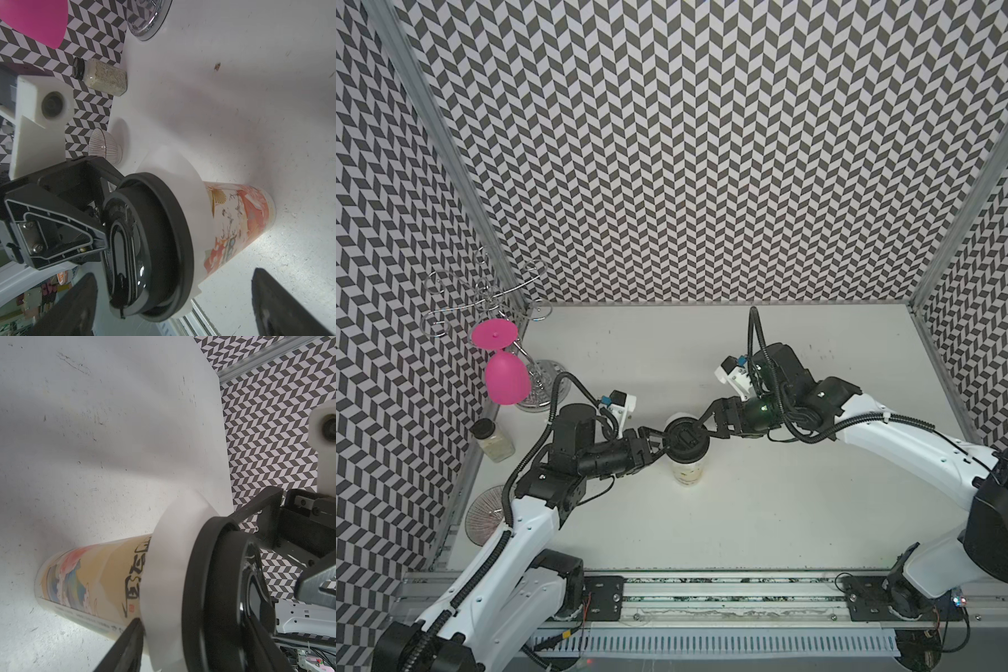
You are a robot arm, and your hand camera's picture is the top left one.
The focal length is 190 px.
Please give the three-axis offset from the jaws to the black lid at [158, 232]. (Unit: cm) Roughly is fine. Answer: left by 0 cm, up by 2 cm and forward by 1 cm
